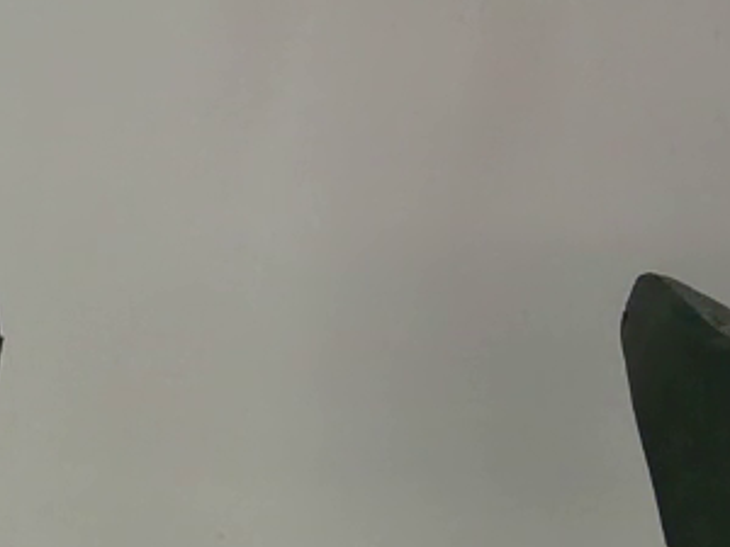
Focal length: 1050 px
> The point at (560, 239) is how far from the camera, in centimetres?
45.3
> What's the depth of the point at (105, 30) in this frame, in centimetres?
55.0
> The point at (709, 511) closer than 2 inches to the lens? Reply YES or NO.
NO.
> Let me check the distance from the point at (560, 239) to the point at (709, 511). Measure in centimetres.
33.4
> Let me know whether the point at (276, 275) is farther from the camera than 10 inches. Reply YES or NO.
YES.
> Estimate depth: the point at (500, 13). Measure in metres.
0.523
